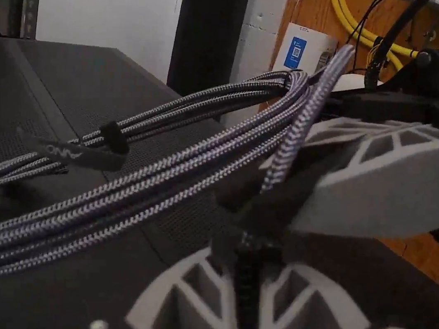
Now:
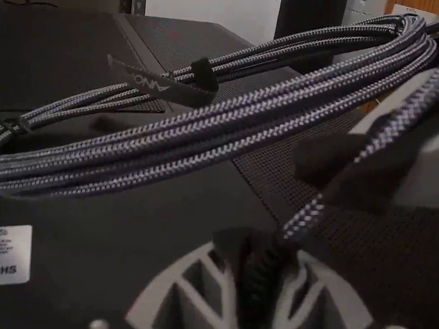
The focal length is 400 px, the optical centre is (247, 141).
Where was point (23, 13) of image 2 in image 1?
out of view
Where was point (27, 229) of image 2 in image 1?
out of view
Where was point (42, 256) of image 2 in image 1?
out of view
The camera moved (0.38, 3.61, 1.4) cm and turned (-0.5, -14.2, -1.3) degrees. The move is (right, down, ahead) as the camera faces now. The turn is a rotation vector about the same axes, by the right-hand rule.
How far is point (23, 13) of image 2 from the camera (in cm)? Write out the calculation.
Match in image 1: out of view, so can't triangulate
Estimated depth ~ 48.6 cm
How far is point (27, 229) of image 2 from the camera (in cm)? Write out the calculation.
Match in image 1: out of view, so can't triangulate
Estimated depth ~ 14.3 cm
